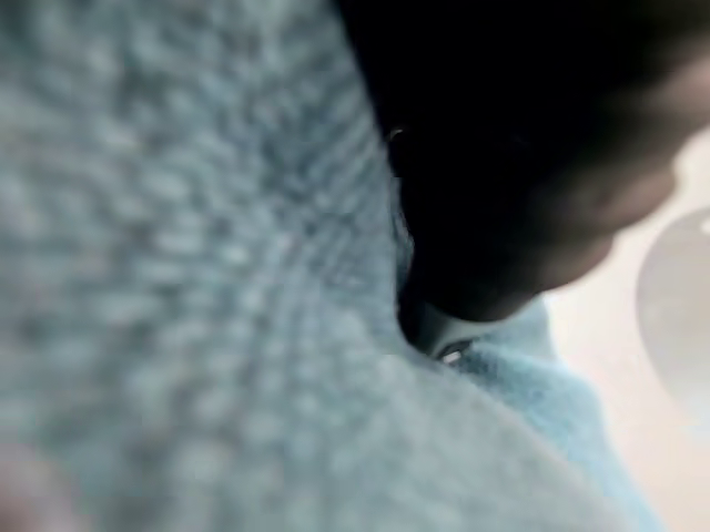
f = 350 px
In camera coordinates, the spot at [310, 326] has a depth of 4.8 cm.
In camera coordinates, the spot at [129, 136] has a depth of 3.9 cm.
The spot at [382, 170] appears at a camera distance of 5.7 cm.
The distance from the spot at [494, 293] to the spot at [382, 170] is 2.9 cm.
From the lens, the spot at [296, 413] is about 4.3 cm away.
A string stretched from the spot at [296, 413] to the spot at [310, 326] would measure 1.2 cm.
Looking through the camera, the spot at [494, 293] is about 6.2 cm away.
The real-world distance between the spot at [129, 136] and the spot at [440, 391] is approximately 5.8 cm.
